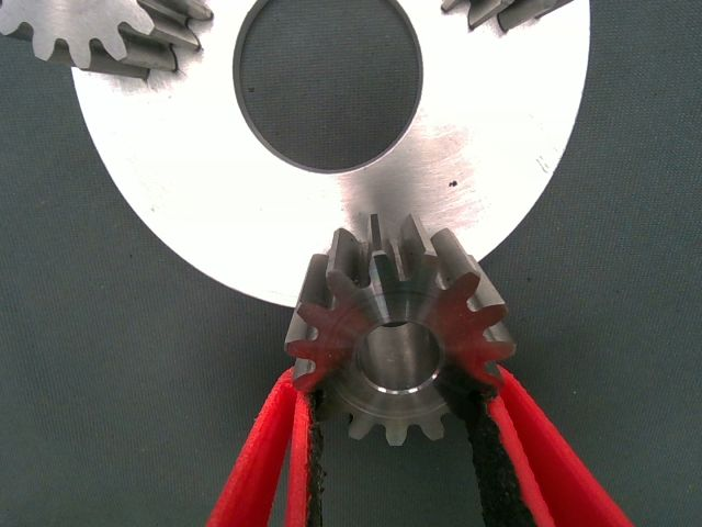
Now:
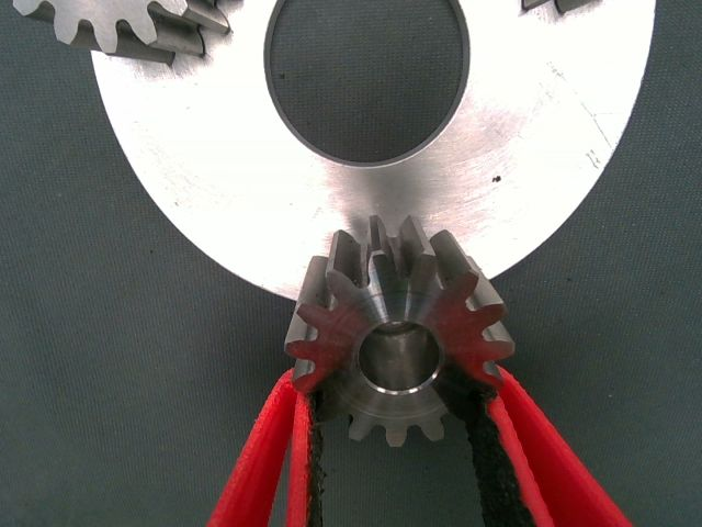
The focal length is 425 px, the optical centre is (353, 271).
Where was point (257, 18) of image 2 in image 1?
[225, 36]
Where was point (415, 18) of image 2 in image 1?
[373, 35]
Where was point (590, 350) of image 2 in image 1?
[553, 348]
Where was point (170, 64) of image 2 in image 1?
[145, 79]
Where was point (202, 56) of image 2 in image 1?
[175, 72]
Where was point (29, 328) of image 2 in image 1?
[12, 332]
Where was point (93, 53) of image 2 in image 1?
[73, 69]
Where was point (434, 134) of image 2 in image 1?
[395, 142]
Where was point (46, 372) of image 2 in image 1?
[29, 375]
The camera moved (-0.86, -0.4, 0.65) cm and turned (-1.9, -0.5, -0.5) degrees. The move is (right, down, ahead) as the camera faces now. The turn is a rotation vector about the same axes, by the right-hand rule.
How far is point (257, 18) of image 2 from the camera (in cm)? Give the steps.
Same point in image 1: (225, 36)
Lens distortion: small
Corrected for the turn = (225, 36) rotated by (1.9, 0.5, 0.5) degrees = (229, 17)
Disparity in x = 229 − 257 = -28 px
Pixels from centre = 229 − 353 = -124 px
Depth = (focal length × move right − pixels from centre × move ahead) ÷ disparity = (425 × (-0.86) − (-124) × 0.65) ÷ (-28) = (-365.5 − (-80.6)) ÷ (-28) = -284.9 ÷ (-28) = 10.2 cm
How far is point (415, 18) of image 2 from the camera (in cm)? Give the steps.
Same point in image 1: (373, 35)
Lens distortion: small
Corrected for the turn = (373, 35) rotated by (1.9, 0.5, 0.5) degrees = (379, 16)
Disparity in x = 379 − 415 = -36 px
Pixels from centre = 379 − 353 = 26 px
Depth = (focal length × move right − pixels from centre × move ahead) ÷ disparity = (425 × (-0.86) − 26 × 0.65) ÷ (-36) = (-365.5 − 16.9) ÷ (-36) = -382.4 ÷ (-36) = 10.6 cm
